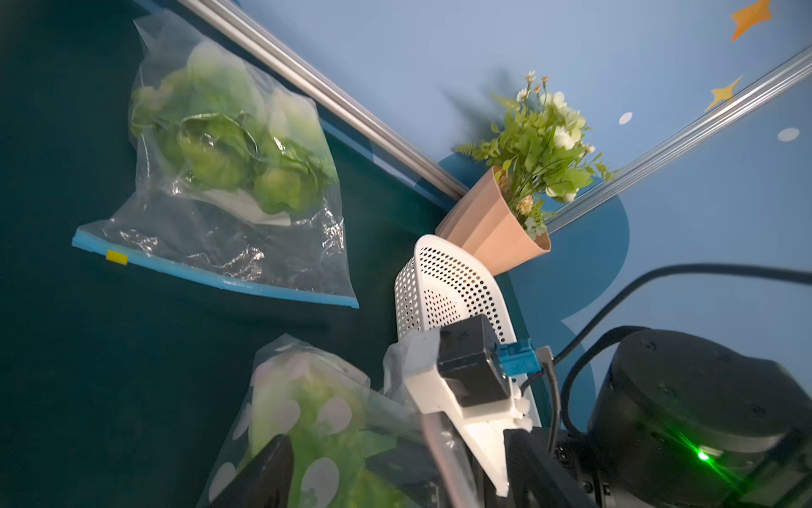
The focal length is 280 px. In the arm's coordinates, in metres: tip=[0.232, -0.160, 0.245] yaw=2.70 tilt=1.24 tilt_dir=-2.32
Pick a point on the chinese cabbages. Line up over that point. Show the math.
Chinese cabbages: pixel (220, 157)
Going straight down, the gripper lands at: (218, 479)
Gap right in the image ≈ -0.102 m
Gap up in the image ≈ 0.246 m
Image right, in the arm's axes = (cos(yaw), sin(yaw)) = (cos(2.70), sin(2.70)) = (-0.904, 0.427)
Image up, in the arm's axes = (-sin(yaw), cos(yaw)) = (-0.427, -0.904)
Move = gap right × image right + gap up × image up = -0.102 × (-0.904, 0.427) + 0.246 × (-0.427, -0.904) = (-0.013, -0.266) m
Target = tip + move = (0.232, -0.160) + (-0.013, -0.266) = (0.219, -0.426) m
Length of the move = √((-0.013)² + (-0.266)²) = 0.266 m
Lined up before moving (within 0.02 m)? 0.266 ≥ 0.02, so no
